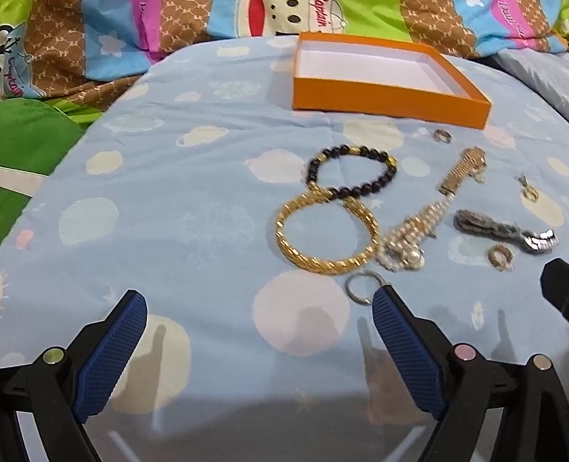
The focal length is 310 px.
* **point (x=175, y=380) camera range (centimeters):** 12
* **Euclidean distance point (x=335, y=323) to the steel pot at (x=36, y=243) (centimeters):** Can't see any steel pot.
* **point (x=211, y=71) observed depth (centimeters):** 35
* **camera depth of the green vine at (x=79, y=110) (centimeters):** No green vine visible.
